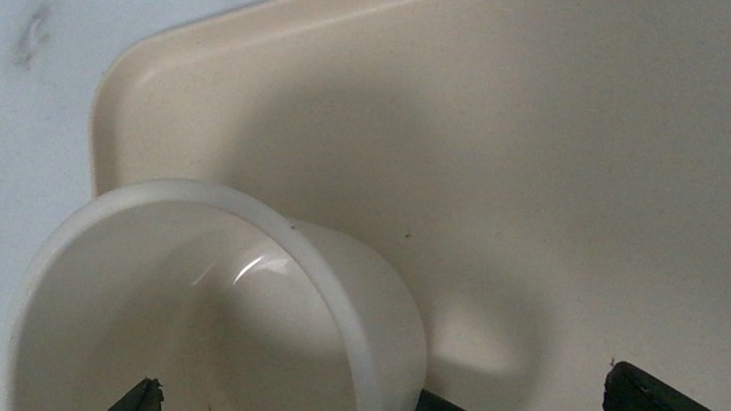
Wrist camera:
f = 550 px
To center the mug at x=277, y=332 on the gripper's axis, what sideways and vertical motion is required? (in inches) left 0.9 / down 2.1
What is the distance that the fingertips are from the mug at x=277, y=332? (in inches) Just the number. 4.0
